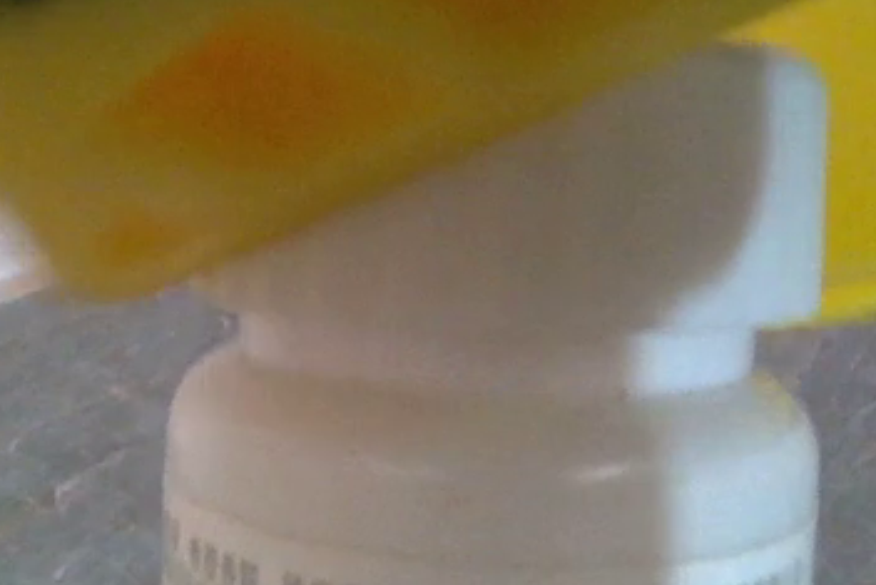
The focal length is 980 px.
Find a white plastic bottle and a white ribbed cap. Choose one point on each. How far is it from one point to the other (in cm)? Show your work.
White plastic bottle: at (493, 489), depth ≈ 5.1 cm
White ribbed cap: at (638, 232), depth ≈ 5.2 cm
Difference in the image plane ≈ 1.5 cm
Depth difference = 5.2 - 5.1 = 0.1 cm
Total distance = sqrt(difference in the image plane^2 + depth difference^2) = sqrt(1.5^2 + 0.1^2) = 1.5 cm
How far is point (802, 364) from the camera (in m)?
0.441
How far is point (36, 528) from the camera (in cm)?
34.2
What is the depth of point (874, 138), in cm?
7.2
